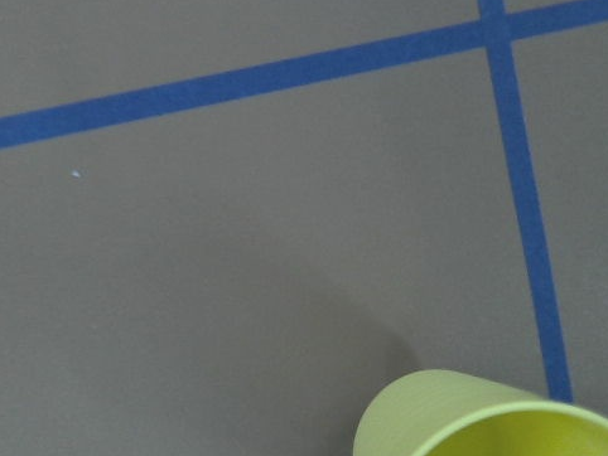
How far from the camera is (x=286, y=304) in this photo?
23.8 centimetres

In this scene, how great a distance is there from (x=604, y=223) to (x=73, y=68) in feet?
0.734

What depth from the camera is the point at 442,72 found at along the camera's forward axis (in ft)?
0.781

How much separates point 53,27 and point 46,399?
14.5cm

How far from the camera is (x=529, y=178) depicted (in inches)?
9.31

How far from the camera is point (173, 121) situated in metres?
0.232

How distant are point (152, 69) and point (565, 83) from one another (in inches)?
6.59

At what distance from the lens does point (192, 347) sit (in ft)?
0.775

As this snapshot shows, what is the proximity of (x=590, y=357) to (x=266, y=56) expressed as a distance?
0.601ft

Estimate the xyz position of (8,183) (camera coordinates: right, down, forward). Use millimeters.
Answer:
(-113, -17, 228)

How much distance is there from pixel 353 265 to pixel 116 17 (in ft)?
0.444

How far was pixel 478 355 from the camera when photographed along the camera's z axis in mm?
245

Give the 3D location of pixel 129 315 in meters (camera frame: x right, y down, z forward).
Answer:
(-0.069, 0.034, 0.234)

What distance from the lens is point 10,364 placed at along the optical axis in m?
0.231

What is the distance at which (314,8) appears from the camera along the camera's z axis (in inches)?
9.17

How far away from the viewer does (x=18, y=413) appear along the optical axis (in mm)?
232

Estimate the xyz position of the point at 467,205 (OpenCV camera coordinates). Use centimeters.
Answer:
(6.8, -0.9, 24.2)
